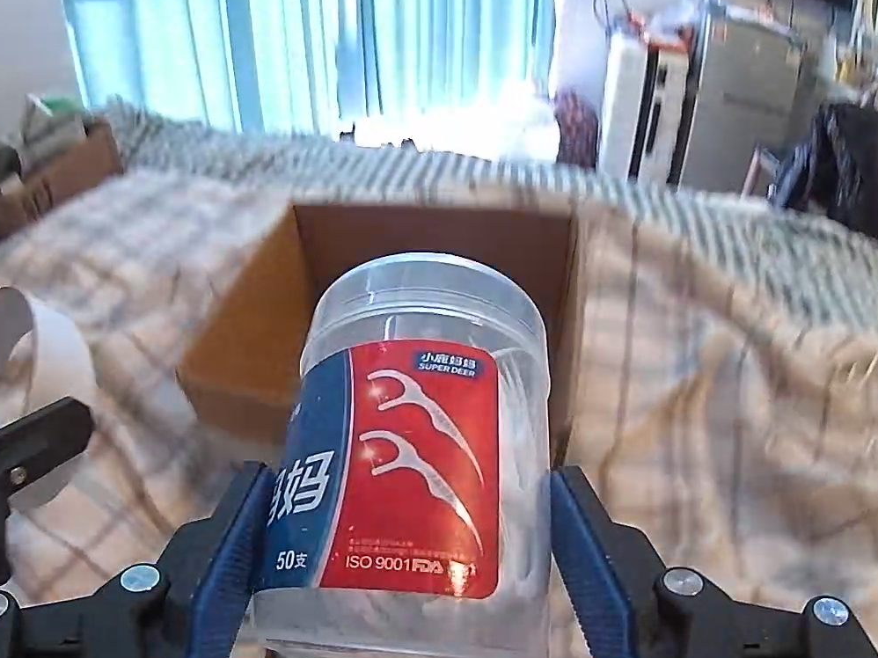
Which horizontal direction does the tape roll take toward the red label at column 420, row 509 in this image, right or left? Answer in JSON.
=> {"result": "right"}
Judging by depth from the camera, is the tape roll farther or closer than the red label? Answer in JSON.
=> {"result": "farther"}
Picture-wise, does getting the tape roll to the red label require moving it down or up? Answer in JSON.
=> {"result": "down"}
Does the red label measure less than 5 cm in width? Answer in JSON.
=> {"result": true}
